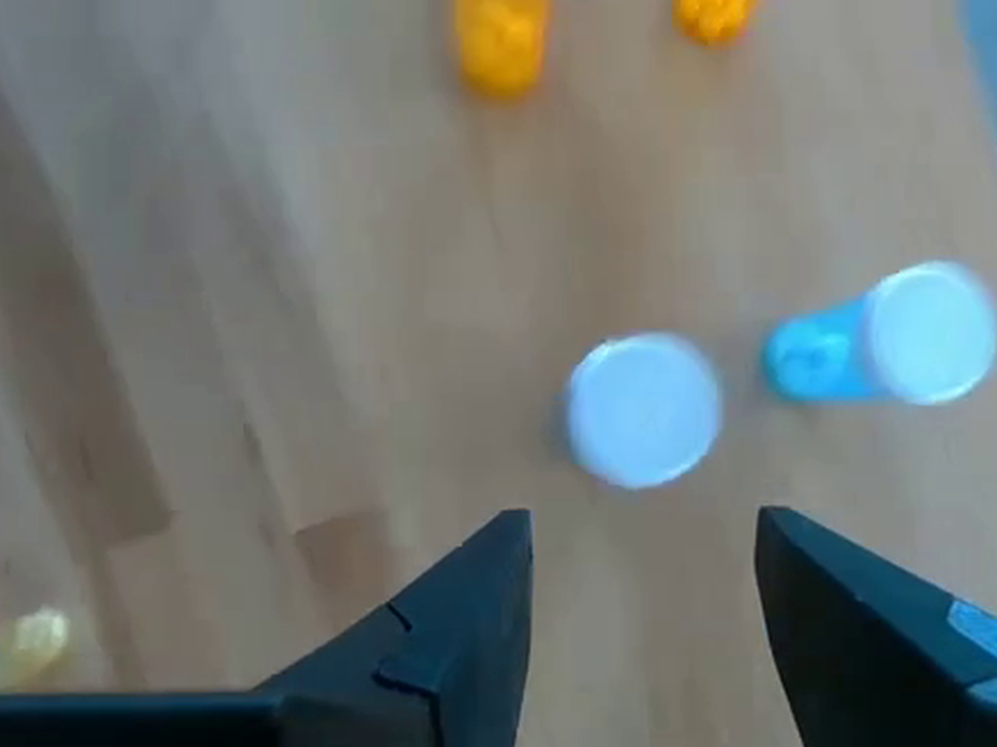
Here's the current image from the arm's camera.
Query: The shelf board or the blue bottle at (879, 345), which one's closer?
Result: the blue bottle
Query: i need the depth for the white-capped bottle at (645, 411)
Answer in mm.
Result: 133 millimeters
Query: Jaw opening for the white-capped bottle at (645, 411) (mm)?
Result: 29 millimeters
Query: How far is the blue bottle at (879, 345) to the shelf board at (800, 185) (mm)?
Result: 79 millimeters
